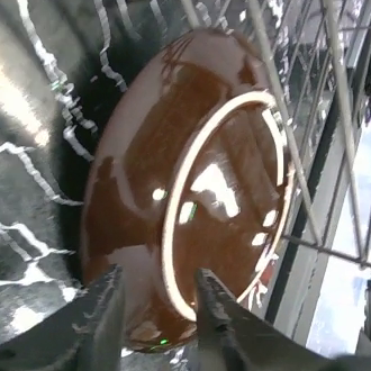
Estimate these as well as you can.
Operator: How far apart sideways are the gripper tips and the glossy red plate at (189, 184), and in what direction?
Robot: 1.0 cm right.
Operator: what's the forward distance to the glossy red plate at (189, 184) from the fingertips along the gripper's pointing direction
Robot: 3.3 cm.
